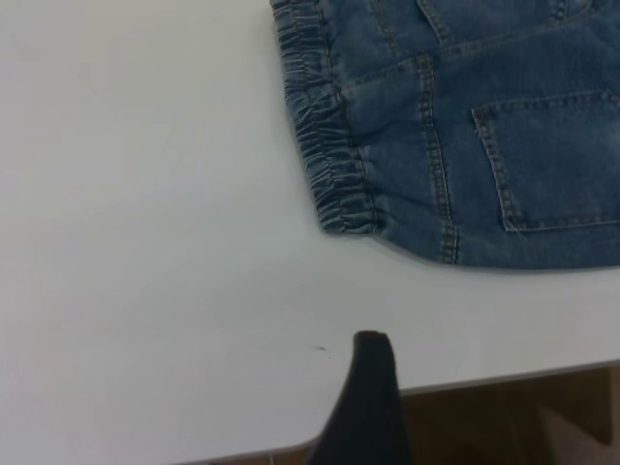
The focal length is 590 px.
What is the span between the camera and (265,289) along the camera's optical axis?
61.1cm

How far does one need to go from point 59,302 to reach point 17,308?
4.2cm

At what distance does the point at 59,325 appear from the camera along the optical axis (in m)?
0.601

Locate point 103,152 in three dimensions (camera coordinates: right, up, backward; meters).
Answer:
(-0.251, 0.103, -0.702)

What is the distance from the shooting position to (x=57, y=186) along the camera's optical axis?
68.1cm

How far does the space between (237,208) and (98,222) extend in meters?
0.153

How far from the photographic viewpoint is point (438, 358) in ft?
1.829

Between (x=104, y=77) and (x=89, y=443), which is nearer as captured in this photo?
(x=89, y=443)

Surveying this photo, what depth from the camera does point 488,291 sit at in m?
0.591

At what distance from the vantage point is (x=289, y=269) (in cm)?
62.1

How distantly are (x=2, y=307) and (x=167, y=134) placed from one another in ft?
0.859

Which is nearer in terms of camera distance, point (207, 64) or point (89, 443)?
point (89, 443)

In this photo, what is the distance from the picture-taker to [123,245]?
0.644m

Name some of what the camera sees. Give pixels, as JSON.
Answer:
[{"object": "waistband", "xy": [328, 166]}]

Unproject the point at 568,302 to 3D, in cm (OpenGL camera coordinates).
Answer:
(24.3, -6.1, -57.8)

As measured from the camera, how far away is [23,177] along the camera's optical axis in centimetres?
68.5

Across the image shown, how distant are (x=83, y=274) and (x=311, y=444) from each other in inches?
11.71
